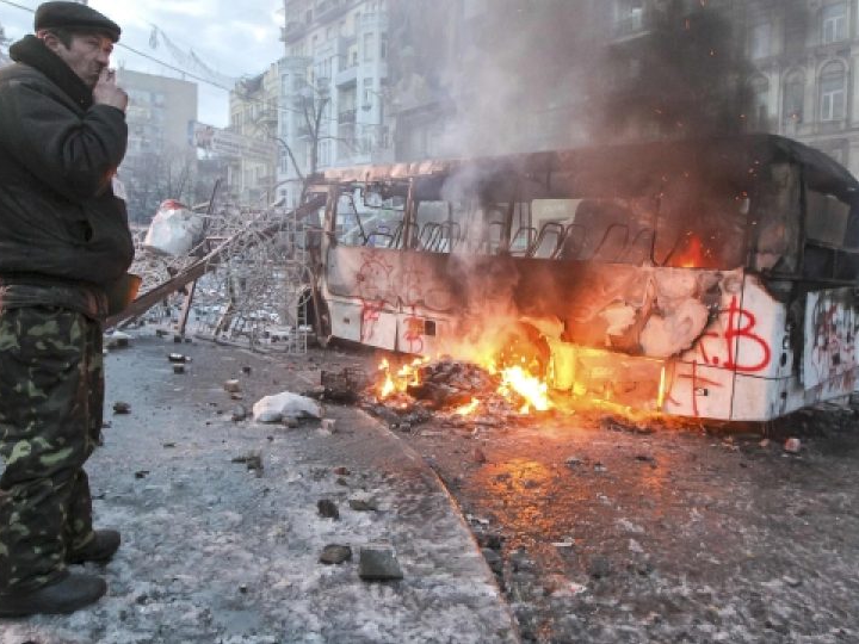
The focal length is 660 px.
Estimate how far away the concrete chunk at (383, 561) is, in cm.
270.5
